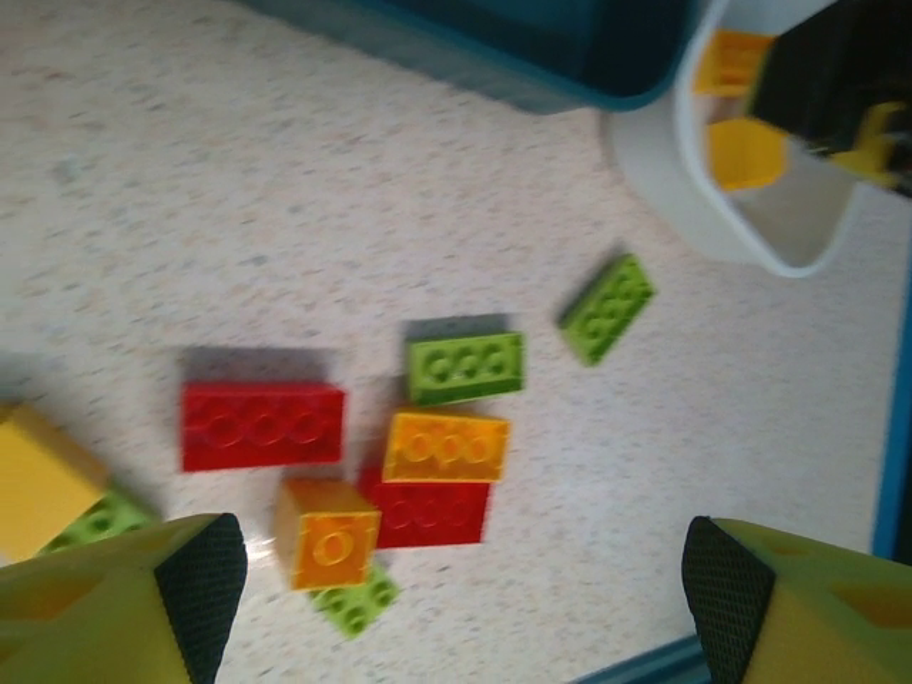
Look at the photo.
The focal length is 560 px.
Question: Suppose a tracker confused the two and placed the lime green lego at (349,606) at the green brick at (609,305)'s location. In the image, is its error toward the right or left?
Answer: right

Question: When swapping the green brick at (609,305) and the lime green lego at (349,606), which object travels toward the left of the frame: the green brick at (609,305) or the lime green lego at (349,606)?
Answer: the green brick

Question: Does `assert z(the green brick at (609,305)) >= z(the red lego at (238,423))` pass, with z the distance along the camera's optical axis?
Answer: yes

